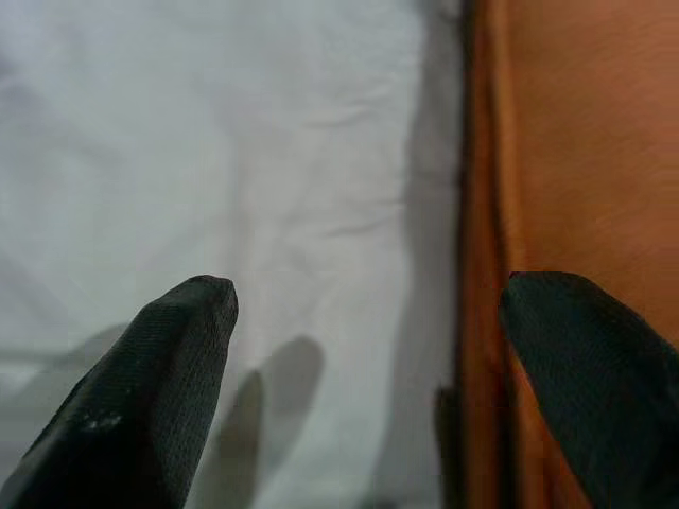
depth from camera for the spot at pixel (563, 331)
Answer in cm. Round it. Close to 8 cm.
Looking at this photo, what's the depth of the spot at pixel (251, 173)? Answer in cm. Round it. The spot at pixel (251, 173) sits about 17 cm away.
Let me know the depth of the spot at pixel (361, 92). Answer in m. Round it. I'd say 0.20 m.
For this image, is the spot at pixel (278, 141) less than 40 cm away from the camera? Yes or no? yes
